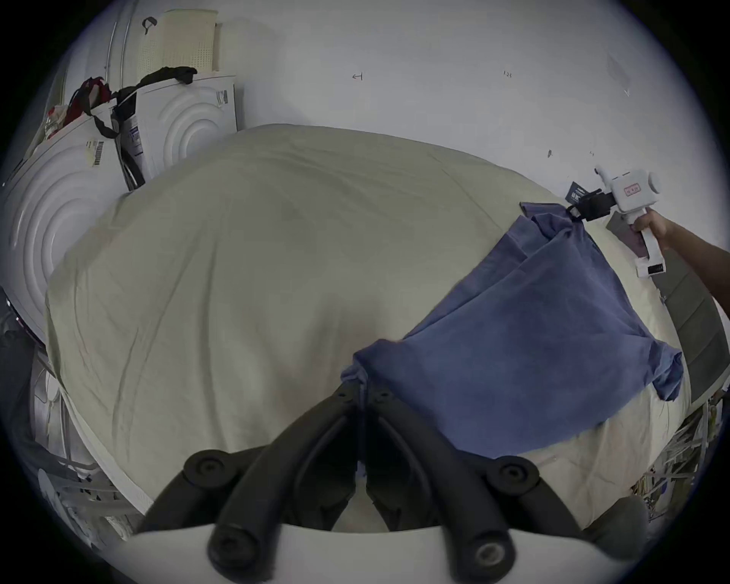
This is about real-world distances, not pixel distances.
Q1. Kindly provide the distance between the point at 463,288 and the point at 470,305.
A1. 1.8 cm.

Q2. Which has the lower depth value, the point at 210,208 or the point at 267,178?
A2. The point at 210,208.

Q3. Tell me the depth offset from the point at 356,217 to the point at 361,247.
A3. -3.3 cm.

